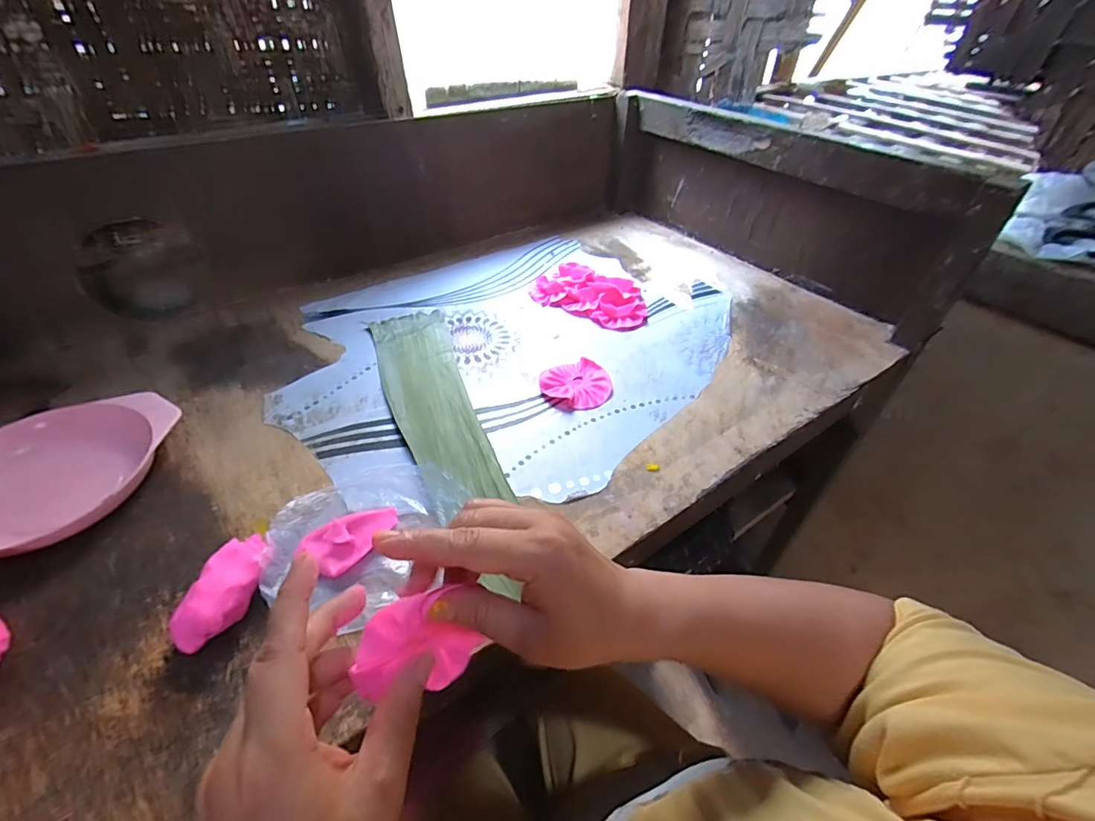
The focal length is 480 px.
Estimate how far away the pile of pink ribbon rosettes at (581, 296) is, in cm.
63.6
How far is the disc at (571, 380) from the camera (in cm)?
50.6
